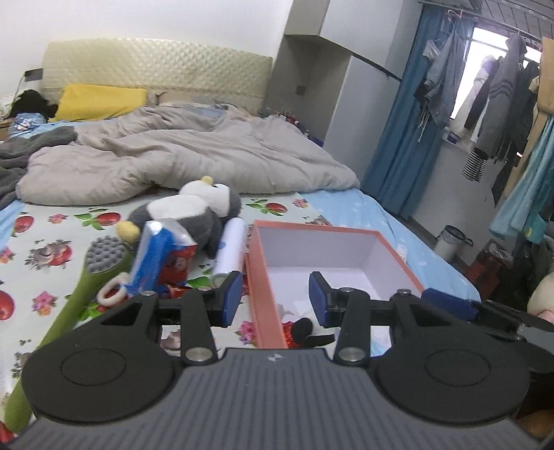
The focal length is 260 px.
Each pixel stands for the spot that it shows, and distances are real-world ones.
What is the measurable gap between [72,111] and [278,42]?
1.67 metres

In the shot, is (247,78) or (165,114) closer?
(165,114)

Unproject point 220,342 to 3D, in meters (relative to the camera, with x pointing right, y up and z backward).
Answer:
(-0.092, -0.204, -0.383)

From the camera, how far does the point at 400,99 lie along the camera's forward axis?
2117 mm

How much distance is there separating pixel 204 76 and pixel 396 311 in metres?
2.02

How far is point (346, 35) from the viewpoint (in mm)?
1525

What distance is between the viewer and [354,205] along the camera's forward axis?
99.7 centimetres

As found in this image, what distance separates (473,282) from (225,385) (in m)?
1.88

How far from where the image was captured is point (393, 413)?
37 mm

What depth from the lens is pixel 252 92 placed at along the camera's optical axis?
6.362 feet

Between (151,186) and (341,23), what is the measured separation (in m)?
1.74

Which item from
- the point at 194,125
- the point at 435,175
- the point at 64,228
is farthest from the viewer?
the point at 435,175

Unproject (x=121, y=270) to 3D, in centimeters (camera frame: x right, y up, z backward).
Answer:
(-29.4, -10.0, -42.2)

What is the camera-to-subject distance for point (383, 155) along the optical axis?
95.28 inches

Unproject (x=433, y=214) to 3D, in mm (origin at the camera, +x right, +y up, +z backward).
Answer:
(1512, 38, -2169)

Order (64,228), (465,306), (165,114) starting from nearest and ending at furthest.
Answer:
1. (465,306)
2. (64,228)
3. (165,114)

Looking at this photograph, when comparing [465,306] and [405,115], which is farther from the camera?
[405,115]

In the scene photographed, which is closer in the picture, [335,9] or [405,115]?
[335,9]

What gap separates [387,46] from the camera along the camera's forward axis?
171.2 cm

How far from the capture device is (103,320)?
0.223ft

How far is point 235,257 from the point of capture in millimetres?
506

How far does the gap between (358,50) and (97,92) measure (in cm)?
192.5

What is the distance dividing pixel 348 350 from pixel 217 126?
3.832ft
